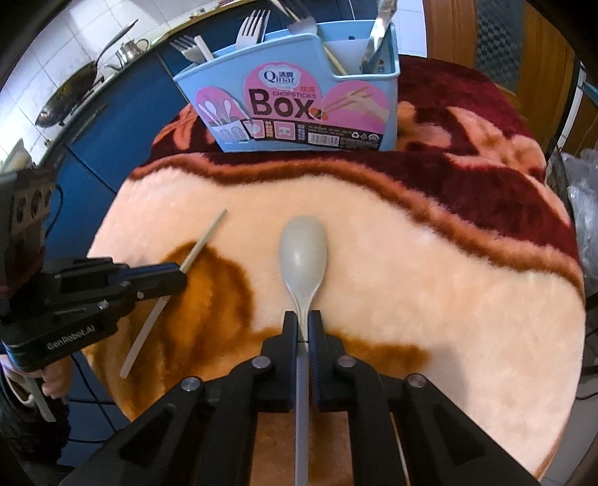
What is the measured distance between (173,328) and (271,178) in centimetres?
14.2

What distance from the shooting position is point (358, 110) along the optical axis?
139 millimetres

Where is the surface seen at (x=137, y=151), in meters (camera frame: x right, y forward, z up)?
(-0.519, 0.539, 0.345)

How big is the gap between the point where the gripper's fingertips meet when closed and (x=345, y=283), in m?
0.034

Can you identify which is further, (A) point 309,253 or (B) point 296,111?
(B) point 296,111

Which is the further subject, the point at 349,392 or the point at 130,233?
the point at 130,233

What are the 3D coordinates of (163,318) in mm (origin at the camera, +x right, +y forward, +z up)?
(-107, 154, -46)

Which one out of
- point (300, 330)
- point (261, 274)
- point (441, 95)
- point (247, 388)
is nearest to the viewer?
point (247, 388)

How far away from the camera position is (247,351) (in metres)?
0.127

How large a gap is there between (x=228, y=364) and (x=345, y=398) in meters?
0.085

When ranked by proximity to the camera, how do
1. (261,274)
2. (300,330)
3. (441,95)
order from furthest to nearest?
1. (441,95)
2. (261,274)
3. (300,330)

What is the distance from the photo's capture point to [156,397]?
0.128 metres

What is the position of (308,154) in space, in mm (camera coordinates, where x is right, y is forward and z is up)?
(7, 184, 91)

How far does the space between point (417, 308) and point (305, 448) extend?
9.3cm

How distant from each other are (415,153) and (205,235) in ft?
0.603

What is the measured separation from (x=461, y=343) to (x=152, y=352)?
214 millimetres

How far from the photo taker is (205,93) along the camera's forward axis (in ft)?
0.493

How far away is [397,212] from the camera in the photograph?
0.455 feet

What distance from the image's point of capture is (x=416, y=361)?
0.333ft

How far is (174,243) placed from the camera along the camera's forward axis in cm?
18.4

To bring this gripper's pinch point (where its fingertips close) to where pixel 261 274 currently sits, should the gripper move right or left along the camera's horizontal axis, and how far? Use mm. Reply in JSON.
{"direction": "left", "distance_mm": 26}

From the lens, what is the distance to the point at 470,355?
9.2 cm

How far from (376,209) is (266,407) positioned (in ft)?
0.424

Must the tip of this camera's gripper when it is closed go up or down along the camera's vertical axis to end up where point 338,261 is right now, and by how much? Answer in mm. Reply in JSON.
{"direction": "up", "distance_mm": 35}

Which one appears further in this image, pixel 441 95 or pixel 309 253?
pixel 441 95

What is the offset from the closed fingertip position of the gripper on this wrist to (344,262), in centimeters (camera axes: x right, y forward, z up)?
(2.6, 0.6, 3.5)

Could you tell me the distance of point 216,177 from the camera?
201 millimetres
